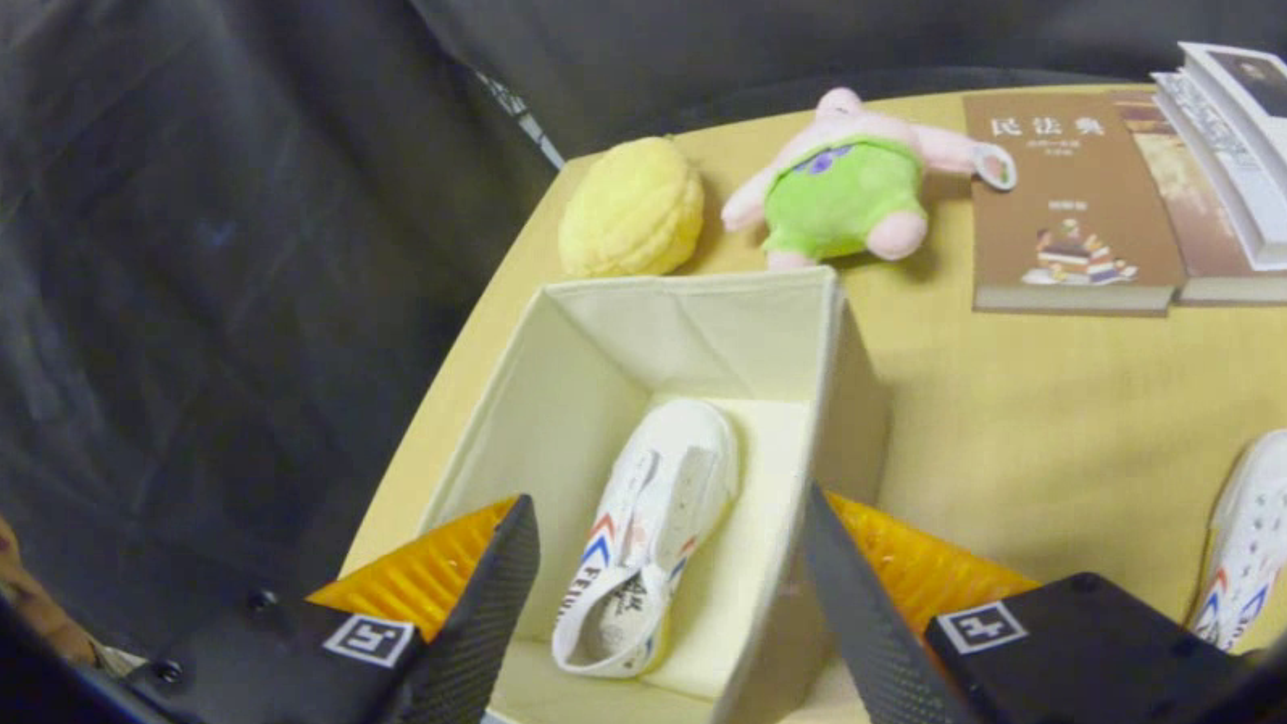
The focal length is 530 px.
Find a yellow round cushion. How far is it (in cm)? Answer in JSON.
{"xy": [629, 207], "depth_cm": 50.7}
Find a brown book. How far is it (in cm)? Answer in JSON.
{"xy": [1070, 203], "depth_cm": 33.0}
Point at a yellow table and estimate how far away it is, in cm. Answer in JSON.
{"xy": [1049, 429], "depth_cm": 27.7}
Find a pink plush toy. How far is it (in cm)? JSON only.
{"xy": [850, 183], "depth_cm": 37.1}
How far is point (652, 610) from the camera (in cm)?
25.9
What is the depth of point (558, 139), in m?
0.908
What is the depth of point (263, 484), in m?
0.530
